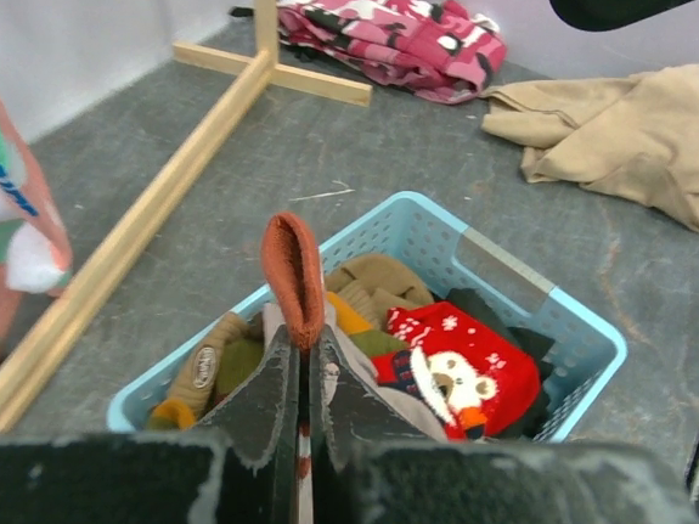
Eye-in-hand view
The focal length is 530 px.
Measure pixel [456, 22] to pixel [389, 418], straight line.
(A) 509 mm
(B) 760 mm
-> B
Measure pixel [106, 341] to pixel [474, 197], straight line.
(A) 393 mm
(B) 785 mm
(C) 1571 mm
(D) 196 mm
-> A
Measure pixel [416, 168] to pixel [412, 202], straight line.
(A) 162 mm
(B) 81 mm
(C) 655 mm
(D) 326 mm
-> A
